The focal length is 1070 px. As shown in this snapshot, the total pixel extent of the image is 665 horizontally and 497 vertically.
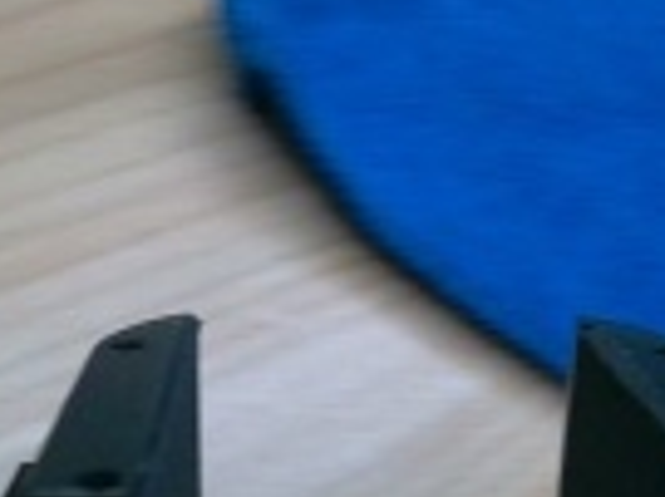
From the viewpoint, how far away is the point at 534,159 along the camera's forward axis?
0.187 meters

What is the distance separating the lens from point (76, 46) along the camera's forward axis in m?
0.183

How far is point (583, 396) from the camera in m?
0.095

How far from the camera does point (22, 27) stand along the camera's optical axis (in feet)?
0.601

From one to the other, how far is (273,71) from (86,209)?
0.041m

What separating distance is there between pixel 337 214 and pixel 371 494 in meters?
0.050

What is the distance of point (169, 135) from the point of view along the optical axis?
17.5 centimetres

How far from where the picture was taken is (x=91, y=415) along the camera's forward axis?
80 millimetres

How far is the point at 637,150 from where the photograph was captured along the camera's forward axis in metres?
0.196

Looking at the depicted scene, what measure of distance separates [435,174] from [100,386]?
102 mm

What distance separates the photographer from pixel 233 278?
0.159 meters

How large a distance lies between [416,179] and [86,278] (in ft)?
0.185

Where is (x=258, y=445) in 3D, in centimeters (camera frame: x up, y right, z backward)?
(-2.6, -1.0, -14.1)

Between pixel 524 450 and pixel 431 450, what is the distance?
0.014 m

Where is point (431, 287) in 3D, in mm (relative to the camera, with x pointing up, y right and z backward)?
(-6, 15, -166)

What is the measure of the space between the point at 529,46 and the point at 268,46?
0.176ft

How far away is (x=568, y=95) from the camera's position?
20.0 centimetres

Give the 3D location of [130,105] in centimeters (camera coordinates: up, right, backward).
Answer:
(2.3, -3.3, -17.7)
